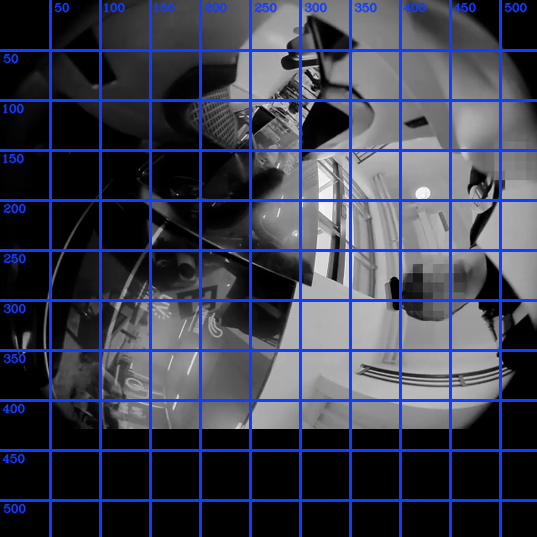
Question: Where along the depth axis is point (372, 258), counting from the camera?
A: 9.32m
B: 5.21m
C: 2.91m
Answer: C

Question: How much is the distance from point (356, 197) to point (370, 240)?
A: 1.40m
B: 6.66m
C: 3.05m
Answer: A

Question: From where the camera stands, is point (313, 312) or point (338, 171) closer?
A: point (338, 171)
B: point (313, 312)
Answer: B

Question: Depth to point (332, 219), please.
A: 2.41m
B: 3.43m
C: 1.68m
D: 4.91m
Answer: A

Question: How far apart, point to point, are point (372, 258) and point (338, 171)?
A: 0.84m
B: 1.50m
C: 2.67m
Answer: C

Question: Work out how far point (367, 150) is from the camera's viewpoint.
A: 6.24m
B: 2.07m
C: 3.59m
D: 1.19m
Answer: C

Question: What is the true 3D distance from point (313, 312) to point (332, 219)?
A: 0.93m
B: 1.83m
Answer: B

